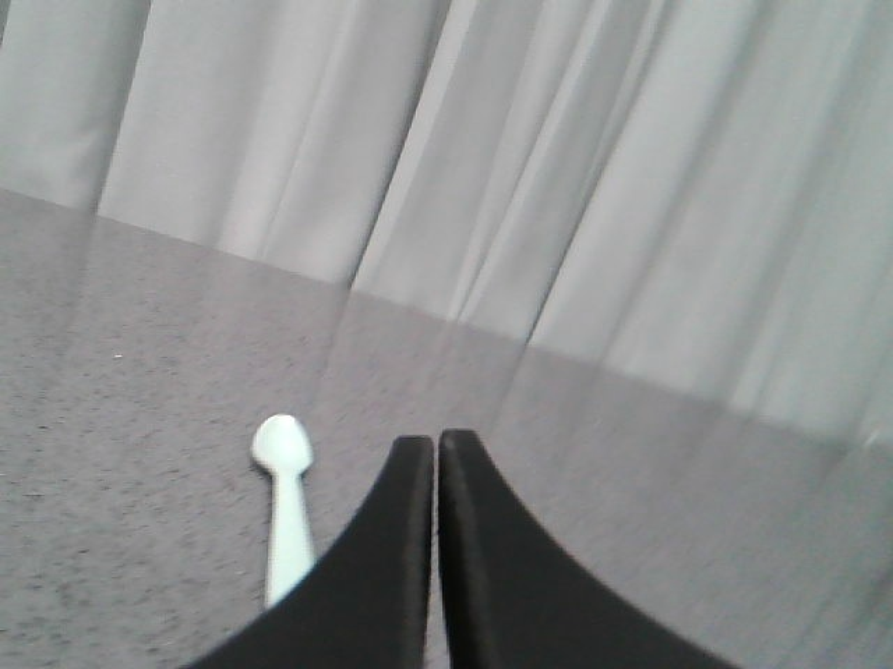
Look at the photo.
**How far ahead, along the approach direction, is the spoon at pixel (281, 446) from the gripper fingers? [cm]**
Looks like 22.9 cm.

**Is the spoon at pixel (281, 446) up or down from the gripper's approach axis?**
Go down.

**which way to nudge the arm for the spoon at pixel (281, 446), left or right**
Left for the spoon at pixel (281, 446).

